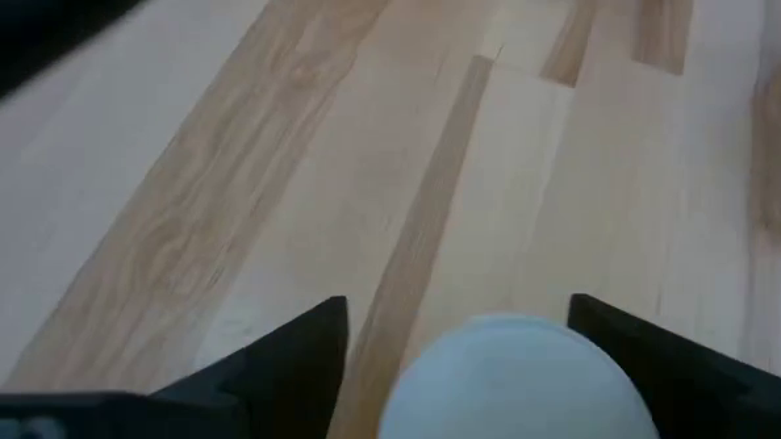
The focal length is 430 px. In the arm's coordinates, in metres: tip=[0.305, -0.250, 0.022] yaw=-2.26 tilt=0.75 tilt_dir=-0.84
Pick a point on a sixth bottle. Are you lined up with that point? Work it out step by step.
Sixth bottle: at (516, 396)
Where the gripper would land if lowered straight down: (441, 336)
Offset right in the image ~ 0.000 m
Offset up in the image ~ -0.021 m
Image right, in the arm's axes = (cos(yaw), sin(yaw)) = (cos(-2.26), sin(-2.26)) = (-0.636, -0.772)
Image up, in the arm's axes = (-sin(yaw), cos(yaw)) = (0.772, -0.636)
Move = offset right * image right + offset up * image up = 0.000 * (-0.636, -0.772) + (-0.021) * (0.772, -0.636) = (-0.016, 0.013) m
Target = tip + move = (0.305, -0.250) + (-0.016, 0.013) = (0.289, -0.237) m
Distance to move = sqrt((-0.016)**2 + 0.013**2) = 0.021 m
Lined up (within 0.02 m)? 0.021 >= 0.02, so no
